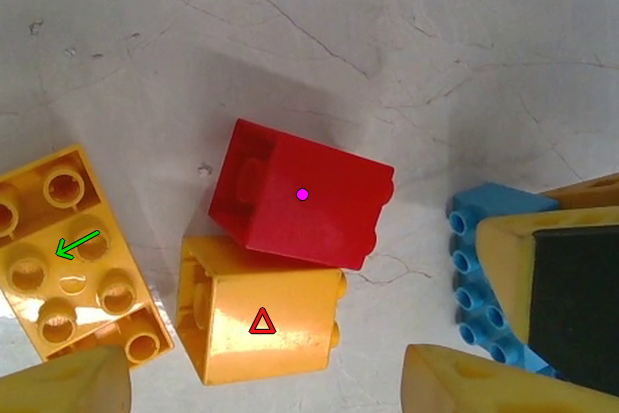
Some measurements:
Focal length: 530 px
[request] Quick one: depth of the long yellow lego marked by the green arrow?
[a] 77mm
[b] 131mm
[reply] b
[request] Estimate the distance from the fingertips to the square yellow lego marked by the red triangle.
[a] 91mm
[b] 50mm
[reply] b
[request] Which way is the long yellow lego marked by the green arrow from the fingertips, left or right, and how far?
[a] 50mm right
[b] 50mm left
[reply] b
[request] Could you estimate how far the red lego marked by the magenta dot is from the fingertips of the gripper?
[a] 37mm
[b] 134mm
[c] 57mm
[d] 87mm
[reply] c
